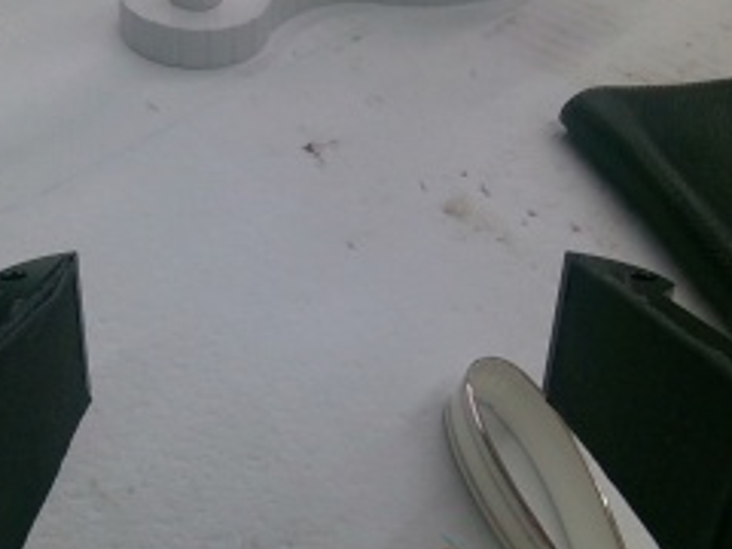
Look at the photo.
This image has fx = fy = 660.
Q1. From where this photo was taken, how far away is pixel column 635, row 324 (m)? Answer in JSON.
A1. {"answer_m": 0.092}

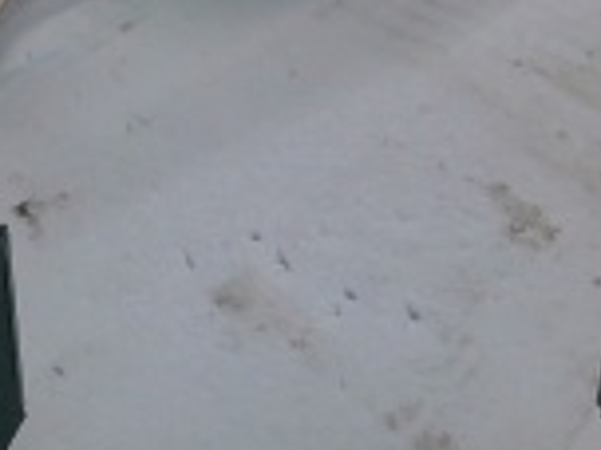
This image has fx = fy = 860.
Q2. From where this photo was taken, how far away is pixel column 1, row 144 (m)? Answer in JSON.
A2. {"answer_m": 0.202}

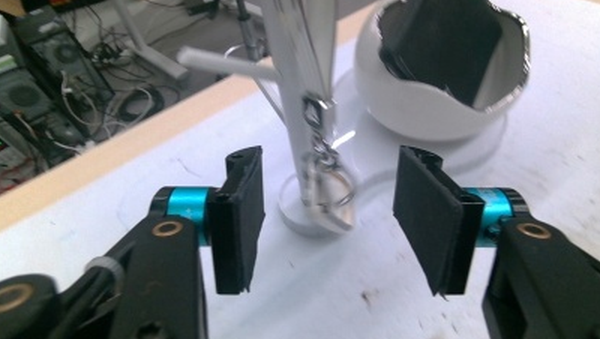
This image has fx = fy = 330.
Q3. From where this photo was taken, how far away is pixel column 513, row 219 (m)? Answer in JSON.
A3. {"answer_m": 0.074}

